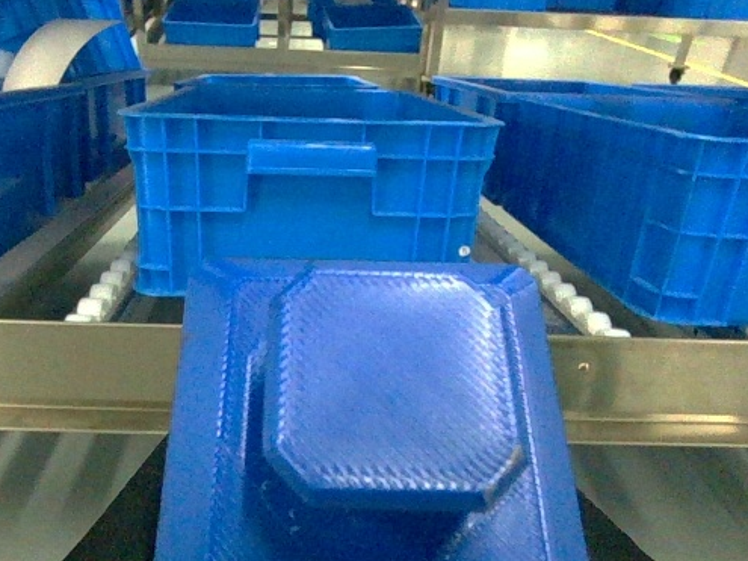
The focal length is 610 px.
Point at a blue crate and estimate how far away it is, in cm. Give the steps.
Pixel: (283, 171)
Edge pixels: (138, 194), (487, 166)
Apparent span = sqrt((487 - 138)^2 + (194 - 166)^2) = 350 px
Physical span: about 28.7 cm
Distance = focal length * physical span / apparent span = 610 * 28.7 / 350 = 50.0 cm
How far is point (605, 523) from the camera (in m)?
0.077
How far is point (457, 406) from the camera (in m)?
0.062
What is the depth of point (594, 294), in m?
0.642
